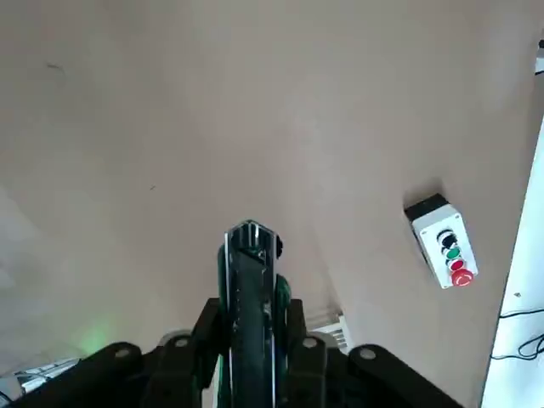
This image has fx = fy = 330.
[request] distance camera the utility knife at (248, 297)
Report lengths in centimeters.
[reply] 14 cm.
